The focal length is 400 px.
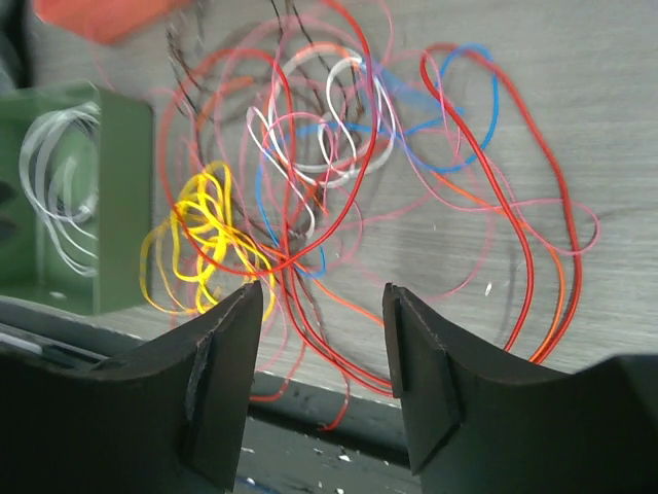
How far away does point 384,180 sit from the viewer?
0.958 feet

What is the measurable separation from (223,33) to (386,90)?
16.1 cm

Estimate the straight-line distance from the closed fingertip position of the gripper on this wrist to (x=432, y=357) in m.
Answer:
0.068

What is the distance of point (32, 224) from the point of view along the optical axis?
450 millimetres

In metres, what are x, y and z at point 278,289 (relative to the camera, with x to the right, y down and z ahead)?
(-0.043, 0.035, 0.332)

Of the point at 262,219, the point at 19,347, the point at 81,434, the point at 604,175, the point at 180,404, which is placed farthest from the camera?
the point at 19,347

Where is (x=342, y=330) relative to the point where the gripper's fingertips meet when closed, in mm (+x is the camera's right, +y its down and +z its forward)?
(12, 47, 161)

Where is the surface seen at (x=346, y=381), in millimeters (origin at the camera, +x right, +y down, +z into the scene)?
(13, 104, 311)

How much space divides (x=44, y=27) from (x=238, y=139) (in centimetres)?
30.3

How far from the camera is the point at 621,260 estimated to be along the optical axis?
23.5 cm

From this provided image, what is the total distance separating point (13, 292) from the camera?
404mm

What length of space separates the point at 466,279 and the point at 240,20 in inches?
11.04

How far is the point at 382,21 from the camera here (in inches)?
11.35

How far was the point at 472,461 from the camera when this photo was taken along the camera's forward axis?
66 mm

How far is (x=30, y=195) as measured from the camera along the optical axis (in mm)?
435

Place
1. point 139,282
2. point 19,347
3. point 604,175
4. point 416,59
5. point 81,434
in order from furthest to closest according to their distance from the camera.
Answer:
point 19,347 → point 139,282 → point 416,59 → point 604,175 → point 81,434

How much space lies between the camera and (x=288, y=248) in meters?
0.317

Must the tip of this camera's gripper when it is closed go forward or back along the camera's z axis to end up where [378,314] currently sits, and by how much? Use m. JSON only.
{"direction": "forward", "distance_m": 0.149}

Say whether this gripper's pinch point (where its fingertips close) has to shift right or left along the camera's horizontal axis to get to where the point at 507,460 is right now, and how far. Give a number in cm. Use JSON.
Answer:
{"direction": "right", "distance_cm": 2.8}

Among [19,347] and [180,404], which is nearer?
[180,404]

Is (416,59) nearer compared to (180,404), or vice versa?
(180,404)

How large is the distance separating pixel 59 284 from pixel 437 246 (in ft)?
1.383

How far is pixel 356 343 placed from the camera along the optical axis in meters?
0.306

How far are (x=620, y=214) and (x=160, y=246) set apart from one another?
0.366 meters

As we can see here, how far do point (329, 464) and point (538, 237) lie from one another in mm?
232

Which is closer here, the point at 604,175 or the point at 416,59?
the point at 604,175

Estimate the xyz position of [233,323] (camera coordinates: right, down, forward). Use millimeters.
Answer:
(-25, 20, 106)
